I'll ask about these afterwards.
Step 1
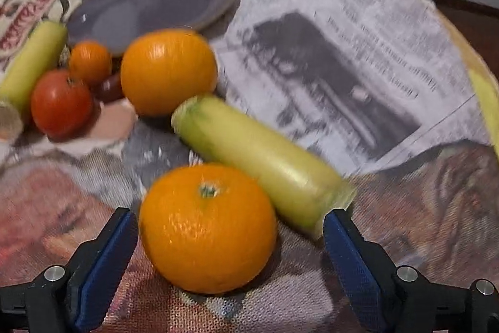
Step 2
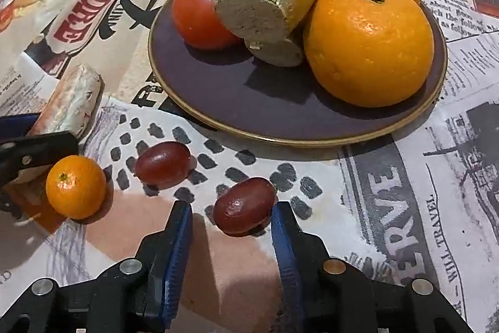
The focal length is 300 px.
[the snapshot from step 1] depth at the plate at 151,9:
29.7 centimetres
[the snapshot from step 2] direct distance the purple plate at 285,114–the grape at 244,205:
5.4 centimetres
